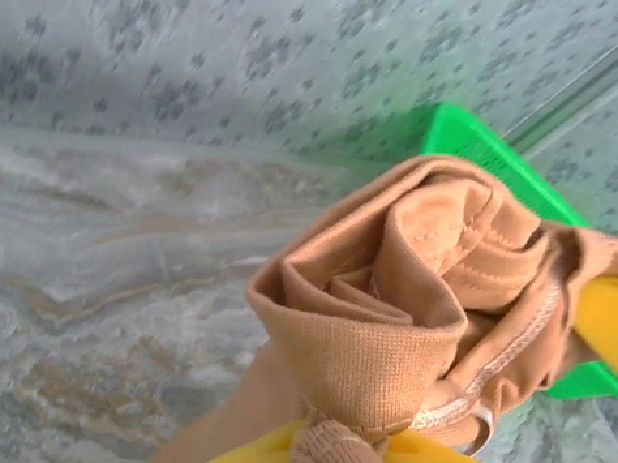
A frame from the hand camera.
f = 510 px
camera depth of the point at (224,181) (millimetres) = 479
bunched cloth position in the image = (393,311)
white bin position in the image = not in view
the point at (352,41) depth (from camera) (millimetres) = 465
